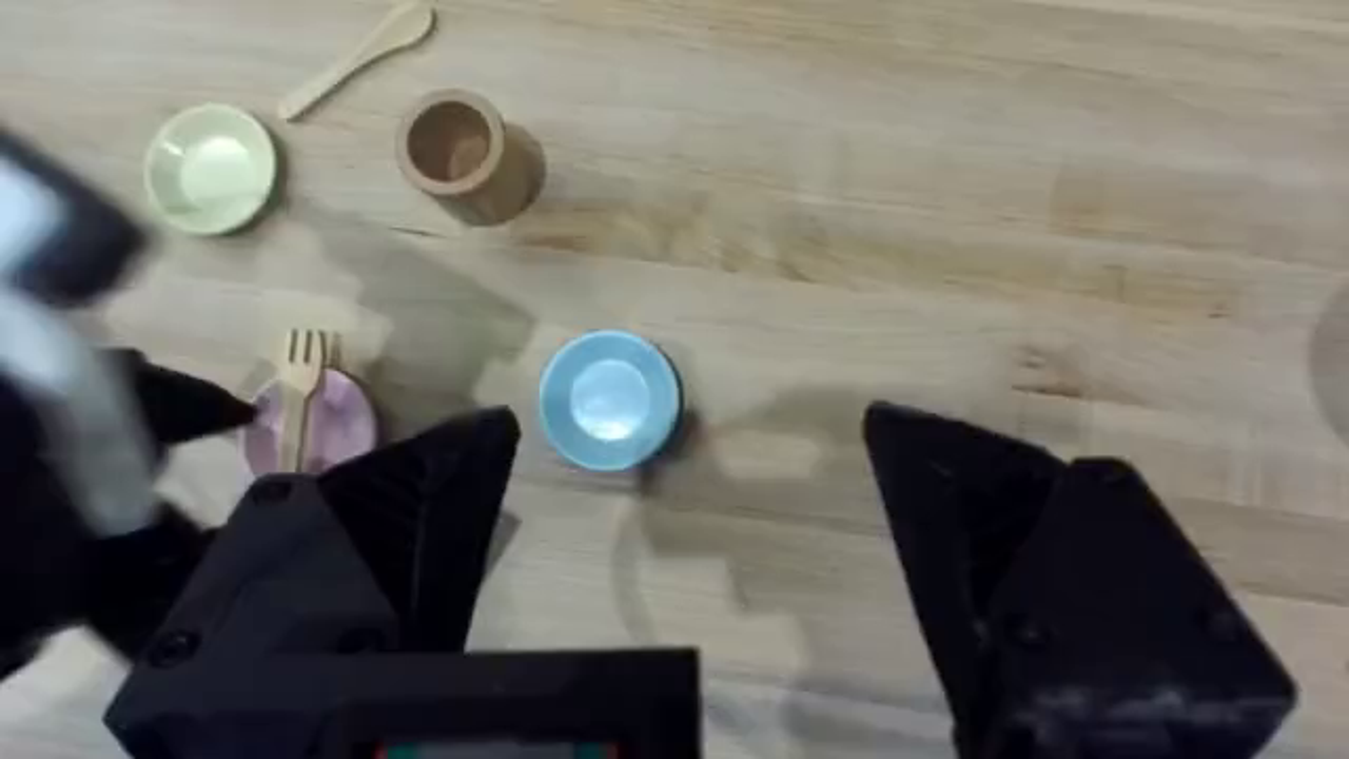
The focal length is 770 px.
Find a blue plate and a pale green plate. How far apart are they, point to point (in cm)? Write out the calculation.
Blue plate: at (612, 397), depth ≈ 43.2 cm
Pale green plate: at (207, 167), depth ≈ 46.0 cm
Difference in the image plane ≈ 28.0 cm
Depth difference = 46.0 - 43.2 = 2.8 cm
Straight-line distance = √(difference in the image plane² + depth difference²) = √(28.0² + 2.8²) = 28.1 cm
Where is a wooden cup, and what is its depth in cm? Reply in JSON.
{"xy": [458, 150], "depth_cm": 42.9}
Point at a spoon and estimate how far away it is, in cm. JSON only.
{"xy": [361, 60], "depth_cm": 46.5}
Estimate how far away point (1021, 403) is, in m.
0.42
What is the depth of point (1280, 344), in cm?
42.0
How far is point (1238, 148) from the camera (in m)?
0.43
